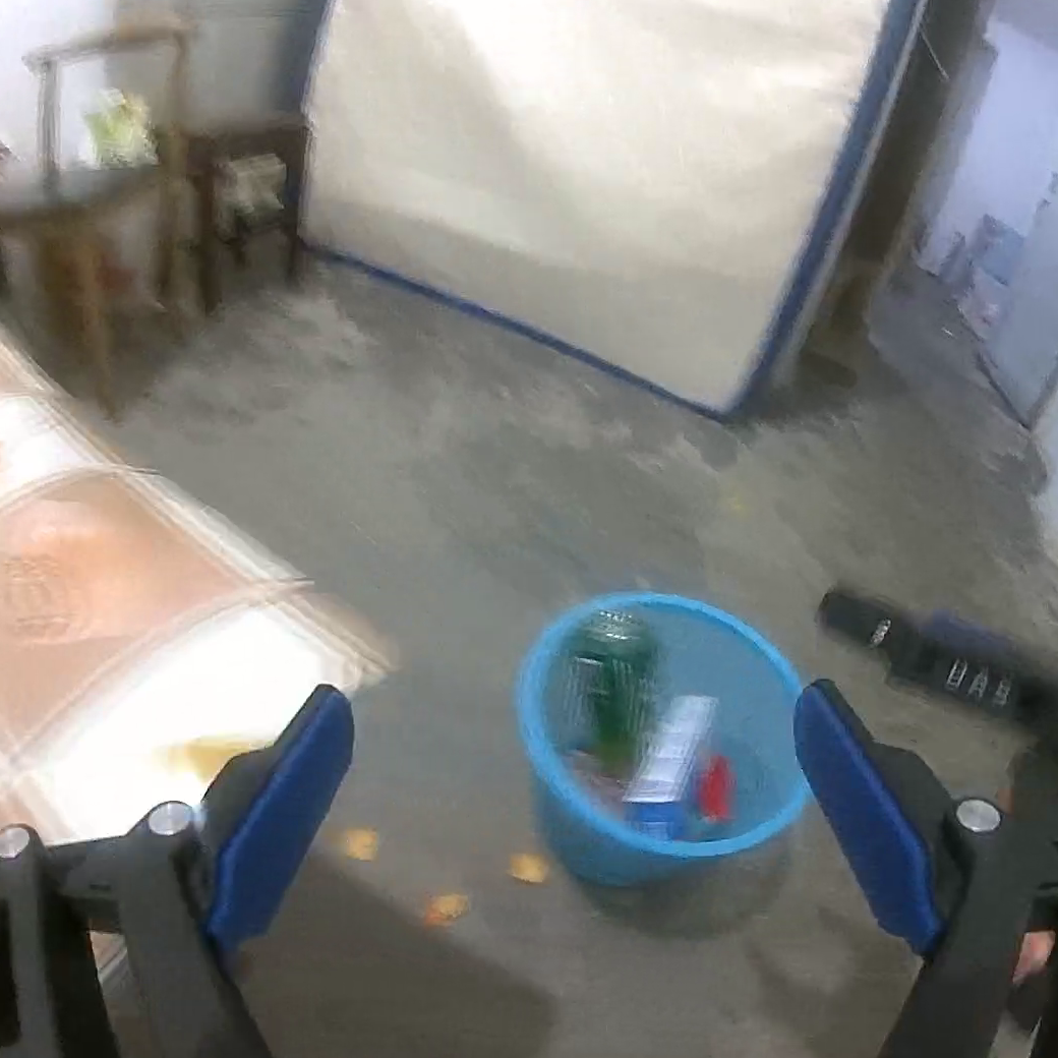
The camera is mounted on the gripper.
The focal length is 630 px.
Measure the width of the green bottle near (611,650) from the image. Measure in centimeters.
around 7.0 centimeters
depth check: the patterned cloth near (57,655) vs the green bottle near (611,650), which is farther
the green bottle
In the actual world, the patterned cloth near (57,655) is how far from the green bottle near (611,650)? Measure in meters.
around 0.424 meters
